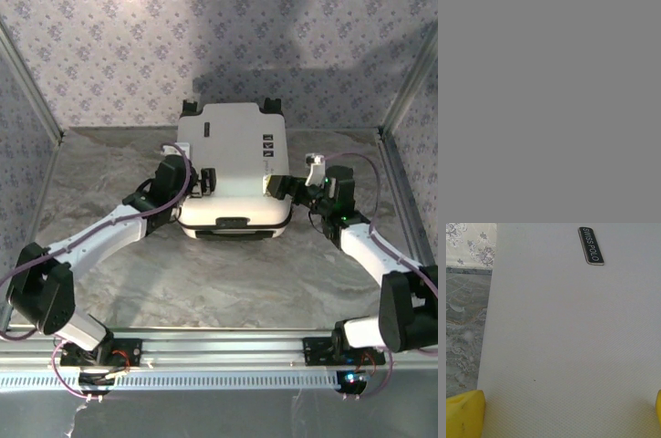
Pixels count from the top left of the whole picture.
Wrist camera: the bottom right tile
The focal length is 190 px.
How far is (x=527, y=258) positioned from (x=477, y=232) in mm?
298

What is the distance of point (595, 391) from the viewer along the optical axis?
3.88 inches

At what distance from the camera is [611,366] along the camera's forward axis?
10.6cm

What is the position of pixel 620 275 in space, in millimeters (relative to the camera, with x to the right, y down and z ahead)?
(53, -44, 144)

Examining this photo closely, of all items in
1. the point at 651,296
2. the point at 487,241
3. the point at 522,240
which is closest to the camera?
the point at 651,296

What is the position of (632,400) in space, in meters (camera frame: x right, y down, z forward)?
(0.043, 0.038, 0.097)

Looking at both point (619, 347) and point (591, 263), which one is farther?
point (591, 263)

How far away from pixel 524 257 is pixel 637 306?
9.4 cm

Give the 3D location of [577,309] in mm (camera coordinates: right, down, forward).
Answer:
(17, -14, 125)

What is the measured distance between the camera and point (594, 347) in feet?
0.366

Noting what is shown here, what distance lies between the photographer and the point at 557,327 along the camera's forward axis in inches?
4.62

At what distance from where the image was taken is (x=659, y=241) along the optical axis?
170 millimetres

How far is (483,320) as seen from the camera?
0.362 m

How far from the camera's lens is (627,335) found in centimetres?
11.7

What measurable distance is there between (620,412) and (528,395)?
0.049 meters

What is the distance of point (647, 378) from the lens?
0.103m

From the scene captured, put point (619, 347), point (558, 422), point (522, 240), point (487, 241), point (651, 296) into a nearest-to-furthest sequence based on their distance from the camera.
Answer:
1. point (558, 422)
2. point (619, 347)
3. point (651, 296)
4. point (522, 240)
5. point (487, 241)

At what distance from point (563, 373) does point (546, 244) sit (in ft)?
0.365

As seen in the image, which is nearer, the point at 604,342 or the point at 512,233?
the point at 604,342

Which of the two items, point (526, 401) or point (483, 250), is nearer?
point (526, 401)

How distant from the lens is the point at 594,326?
0.390ft

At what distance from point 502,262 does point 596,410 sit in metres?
0.121

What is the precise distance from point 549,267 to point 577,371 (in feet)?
0.273
